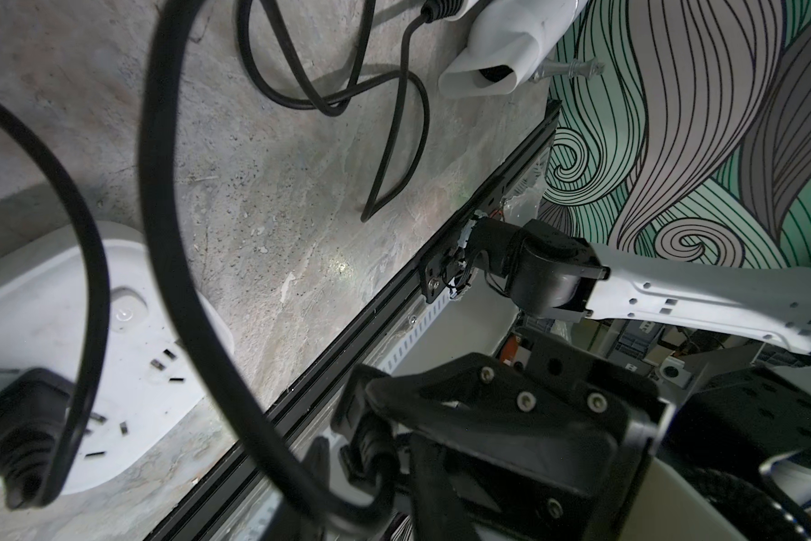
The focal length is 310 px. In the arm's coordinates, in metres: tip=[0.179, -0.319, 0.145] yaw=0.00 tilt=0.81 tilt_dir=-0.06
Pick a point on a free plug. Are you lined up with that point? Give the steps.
Free plug: at (361, 434)
Going straight down, the gripper lands at: (199, 283)
Gap right in the picture ~ 0.001 m
Gap up in the picture ~ -0.001 m
Picture right, in the arm's axes = (cos(yaw), sin(yaw)) = (cos(0.00), sin(0.00)) = (1.000, 0.000)
Picture up, in the arm's axes = (-sin(yaw), cos(yaw)) = (0.000, 1.000)
Move = gap right * picture right + gap up * picture up = 0.001 * (1.000, 0.000) + (-0.001) * (0.000, 1.000) = (0.001, -0.001) m
Target = tip + move = (0.179, -0.319) + (0.001, -0.001) = (0.180, -0.320) m
Distance to move = sqrt(0.001**2 + (-0.001)**2) = 0.001 m
Lined up (within 0.02 m)? 0.001 < 0.02, so yes
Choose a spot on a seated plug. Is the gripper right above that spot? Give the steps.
Seated plug: at (10, 434)
Going straight down, the gripper lands at: (199, 283)
Gap right in the picture ~ -0.078 m
Gap up in the picture ~ 0.002 m
Picture right, in the arm's axes = (cos(yaw), sin(yaw)) = (cos(0.00), sin(0.00)) = (1.000, 0.000)
Picture up, in the arm's axes = (-sin(yaw), cos(yaw)) = (0.000, 1.000)
Move = gap right * picture right + gap up * picture up = -0.078 * (1.000, 0.000) + 0.002 * (0.000, 1.000) = (-0.078, 0.002) m
Target = tip + move = (0.179, -0.319) + (-0.078, 0.002) = (0.101, -0.317) m
Distance to move = sqrt((-0.078)**2 + 0.002**2) = 0.078 m
Lined up (within 0.02 m)? 0.078 >= 0.02, so no
